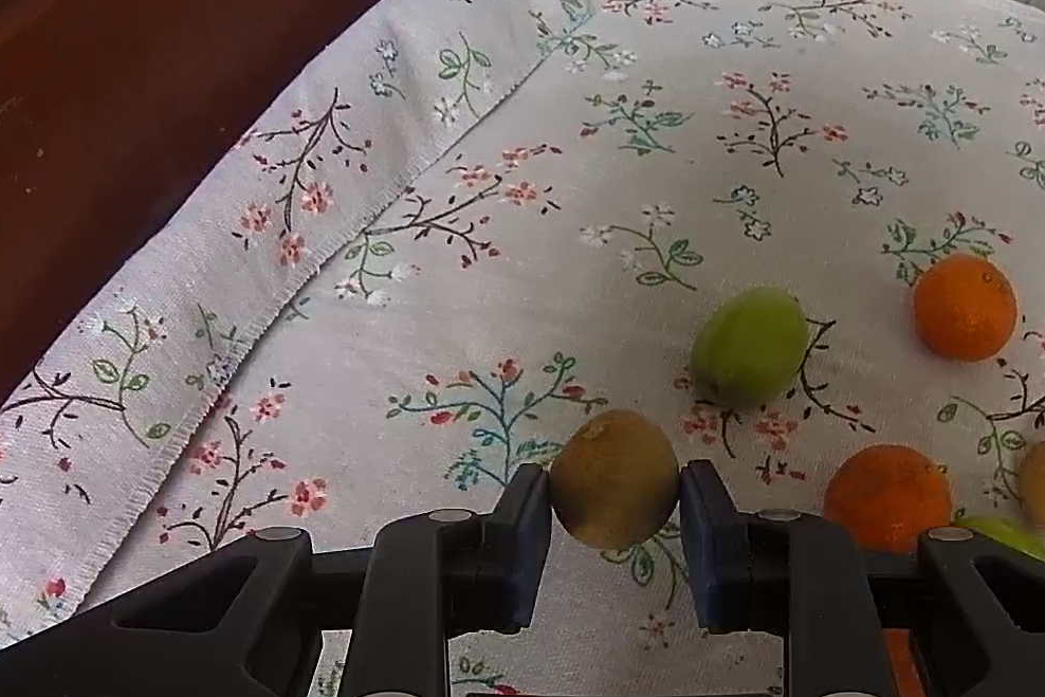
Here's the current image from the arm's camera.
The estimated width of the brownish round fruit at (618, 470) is 23mm.
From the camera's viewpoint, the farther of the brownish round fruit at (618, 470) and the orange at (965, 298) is the orange.
